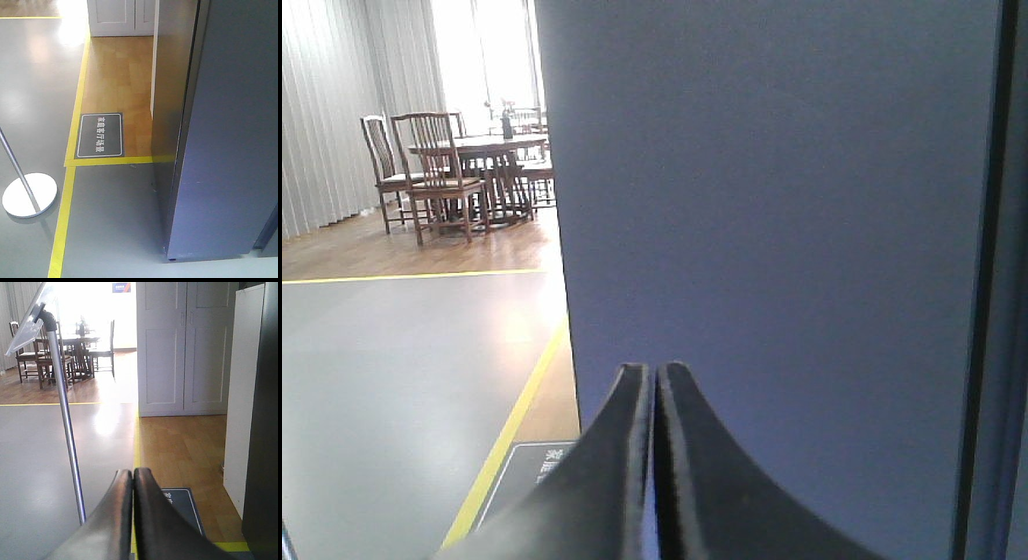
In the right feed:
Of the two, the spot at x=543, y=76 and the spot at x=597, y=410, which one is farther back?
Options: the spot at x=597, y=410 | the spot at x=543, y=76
the spot at x=597, y=410
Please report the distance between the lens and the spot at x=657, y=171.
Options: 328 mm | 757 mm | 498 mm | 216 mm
498 mm
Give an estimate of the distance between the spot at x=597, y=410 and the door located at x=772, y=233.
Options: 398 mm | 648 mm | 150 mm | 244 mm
244 mm
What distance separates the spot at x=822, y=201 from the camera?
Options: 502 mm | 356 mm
502 mm
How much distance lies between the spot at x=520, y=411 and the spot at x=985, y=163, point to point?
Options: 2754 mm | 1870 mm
1870 mm
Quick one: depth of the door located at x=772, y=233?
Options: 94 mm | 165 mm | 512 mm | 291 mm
512 mm
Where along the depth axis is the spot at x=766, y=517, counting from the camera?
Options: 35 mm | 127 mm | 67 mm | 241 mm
67 mm
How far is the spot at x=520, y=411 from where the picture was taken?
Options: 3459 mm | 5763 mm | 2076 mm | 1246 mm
2076 mm
